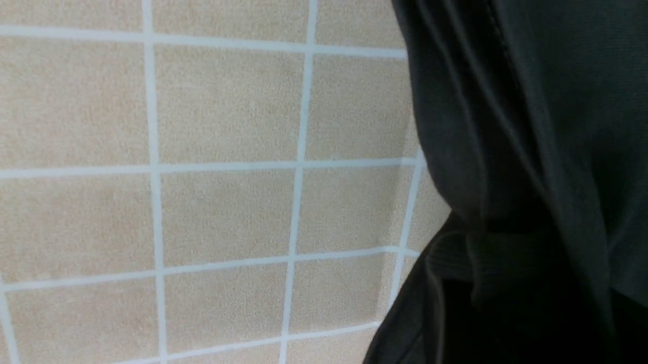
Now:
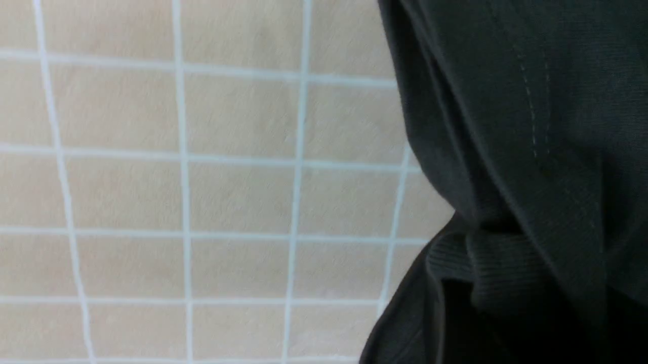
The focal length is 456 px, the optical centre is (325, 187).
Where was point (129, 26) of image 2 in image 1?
out of view
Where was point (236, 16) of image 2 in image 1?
out of view
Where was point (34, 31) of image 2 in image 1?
out of view
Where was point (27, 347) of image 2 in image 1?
out of view
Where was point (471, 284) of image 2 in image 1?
on the gripper
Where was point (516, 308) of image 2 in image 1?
on the gripper
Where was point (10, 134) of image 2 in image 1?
out of view
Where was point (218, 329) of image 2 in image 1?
out of view
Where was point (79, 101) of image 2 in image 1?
out of view
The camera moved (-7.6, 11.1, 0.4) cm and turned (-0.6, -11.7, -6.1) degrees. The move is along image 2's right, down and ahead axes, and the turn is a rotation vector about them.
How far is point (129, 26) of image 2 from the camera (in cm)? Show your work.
Match in image 1: out of view, so can't triangulate
Depth by eye ≈ 16.6 cm
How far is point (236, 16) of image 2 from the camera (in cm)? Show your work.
Match in image 1: out of view, so can't triangulate
Depth by eye ≈ 16.9 cm
